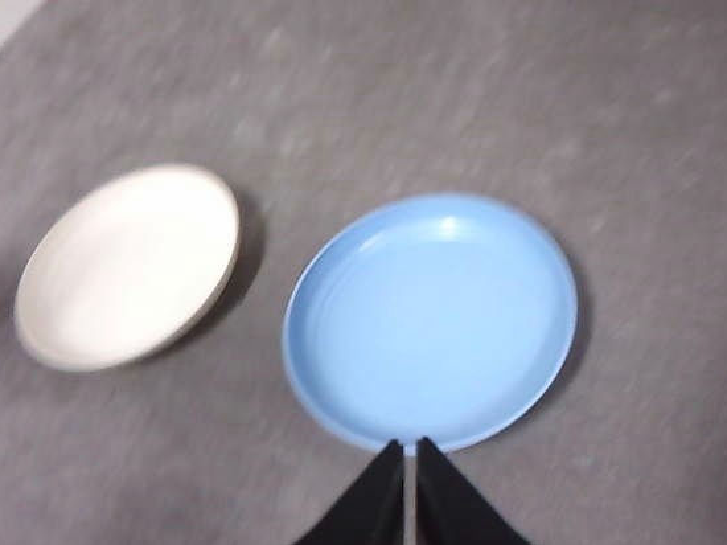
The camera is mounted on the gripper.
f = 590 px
(1) how far forward along the gripper's axis is the blue plate at pixel (432, 322) relative to the finger tips
Reply in plain English.
Solution: Looks like 28.2 cm.
(2) My fingers vs the blue plate at pixel (432, 322): how far apart, left to right? Reply in plain English.
Solution: For the blue plate at pixel (432, 322): 1.8 cm right.
